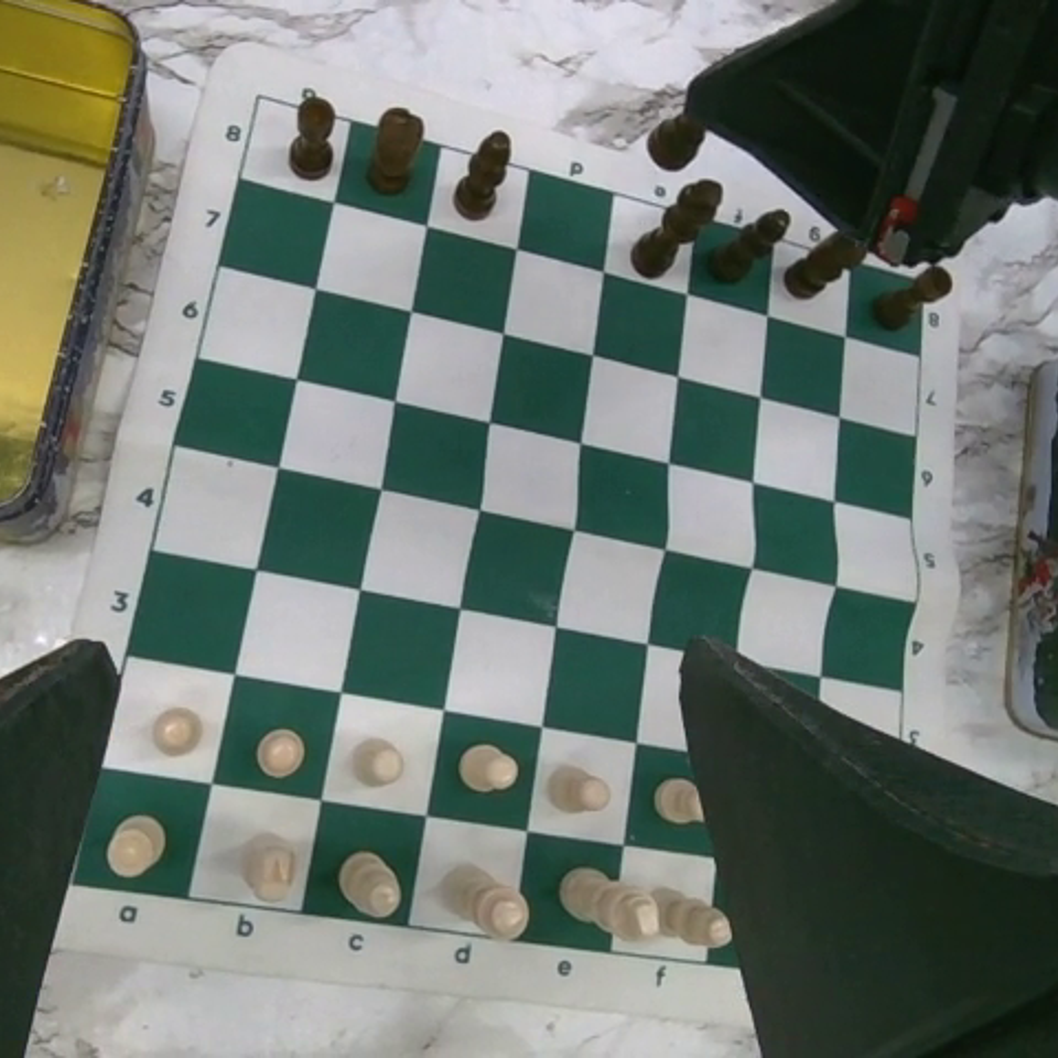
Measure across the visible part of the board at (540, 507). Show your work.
Real size ≈ 33.3 cm
Edge pixels: (437, 991), (616, 152)
Size in the image = √((616 − 437)² + (991 − 152)²) = 858 px
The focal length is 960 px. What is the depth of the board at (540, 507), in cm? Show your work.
Distance from the camera = focal length × real size / size in the image = 960 × 33.3 / 858 = 37.3 cm
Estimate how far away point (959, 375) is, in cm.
41.9
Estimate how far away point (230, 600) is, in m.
0.331
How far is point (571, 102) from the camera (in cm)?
40.2
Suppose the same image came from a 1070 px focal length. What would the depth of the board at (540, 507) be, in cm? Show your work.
Distance from the camera = focal length × real size / size in the image = 1070 × 33.3 / 858 = 41.5 cm
